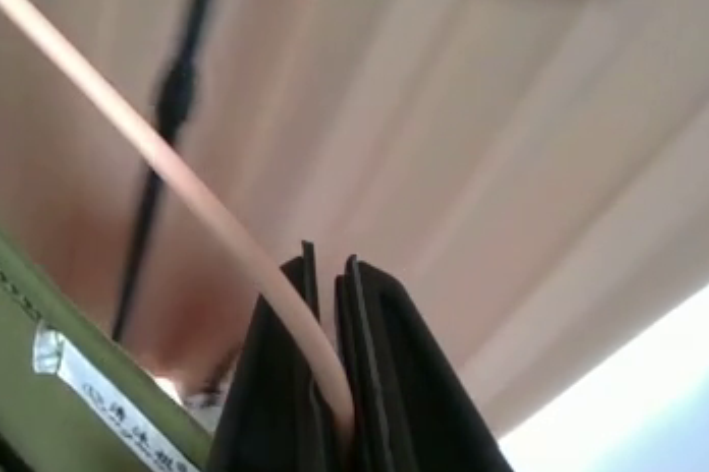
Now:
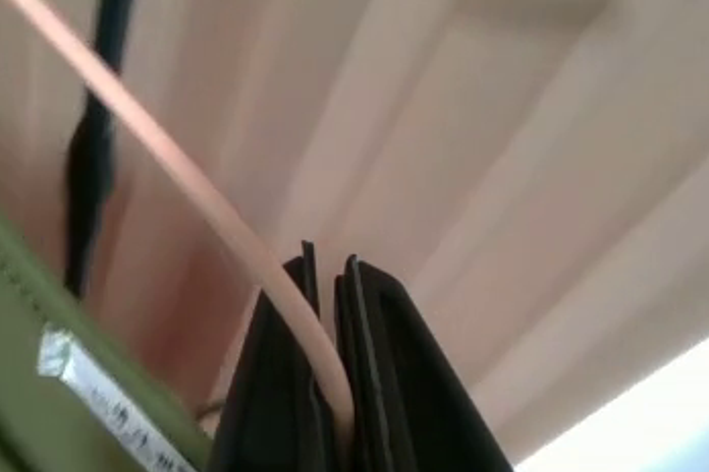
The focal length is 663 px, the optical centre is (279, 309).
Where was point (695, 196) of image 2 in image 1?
[681, 158]
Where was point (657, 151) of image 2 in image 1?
[647, 115]
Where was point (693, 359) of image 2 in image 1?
[679, 318]
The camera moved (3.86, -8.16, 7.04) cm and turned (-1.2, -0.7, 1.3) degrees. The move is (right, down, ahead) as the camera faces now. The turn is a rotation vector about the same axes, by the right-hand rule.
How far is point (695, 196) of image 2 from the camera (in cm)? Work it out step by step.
In image 1: (681, 158)
Lens distortion: small
Without the rotation = (681, 158) rotated by (1.2, 0.7, -1.3) degrees = (691, 133)
Shift in y = 133 − 196 = -63 px
Pixels from centre = 133 − 309 = -176 px
Depth = (focal length × move down − pixels from centre × move ahead) ÷ shift = (663 × (-8.16) − (-176) × 7.04) ÷ (-63) = (-5410.08 − (-1239.04)) ÷ (-63) = -4171.04 ÷ (-63) = 66.2 cm
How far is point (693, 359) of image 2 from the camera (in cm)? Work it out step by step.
In image 1: (679, 318)
Lens distortion: small
Without the rotation = (679, 318) rotated by (1.2, 0.7, -1.3) degrees = (690, 295)
Shift in y = 295 − 359 = -64 px
Pixels from centre = 295 − 309 = -14 px
Depth = (focal length × move down − pixels from centre × move ahead) ÷ shift = (663 × (-8.16) − (-14) × 7.04) ÷ (-64) = (-5410.08 − (-98.56)) ÷ (-64) = -5311.52 ÷ (-64) = 83.0 cm
